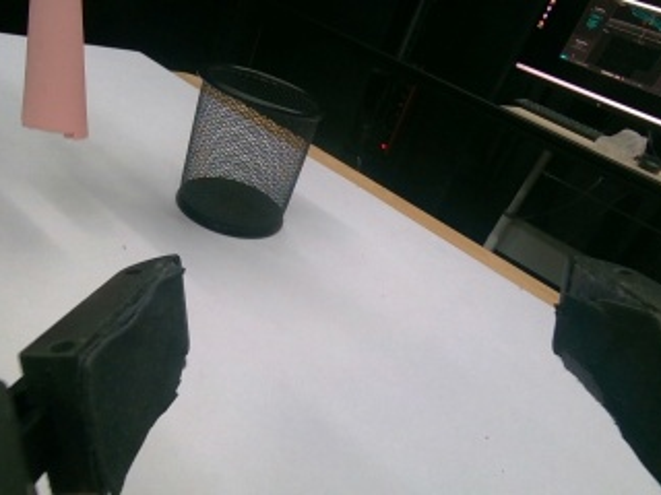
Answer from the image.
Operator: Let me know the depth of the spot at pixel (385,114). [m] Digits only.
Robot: 2.035
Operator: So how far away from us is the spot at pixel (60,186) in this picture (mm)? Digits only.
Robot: 297
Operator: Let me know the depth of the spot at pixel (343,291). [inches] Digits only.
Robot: 12.3
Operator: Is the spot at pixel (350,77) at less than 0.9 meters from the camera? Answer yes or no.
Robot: no
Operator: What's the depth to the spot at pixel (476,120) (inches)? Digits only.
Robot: 68.5
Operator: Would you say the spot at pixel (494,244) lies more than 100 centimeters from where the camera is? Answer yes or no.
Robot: yes
